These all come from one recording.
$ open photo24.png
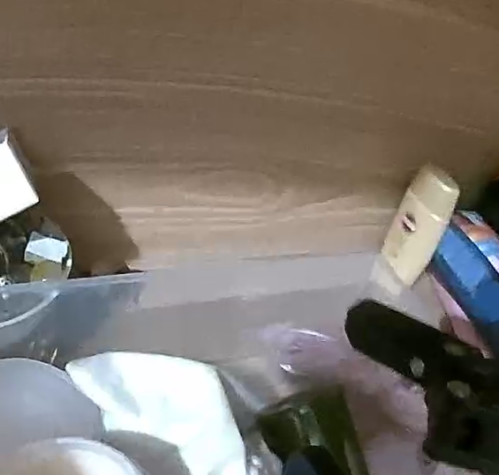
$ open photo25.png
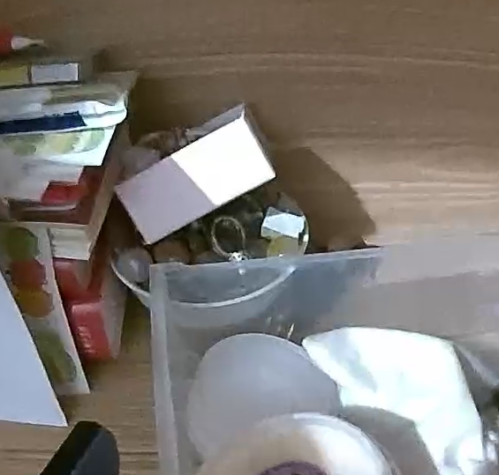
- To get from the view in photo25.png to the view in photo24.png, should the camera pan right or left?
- right
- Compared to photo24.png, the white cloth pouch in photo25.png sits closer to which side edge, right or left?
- right
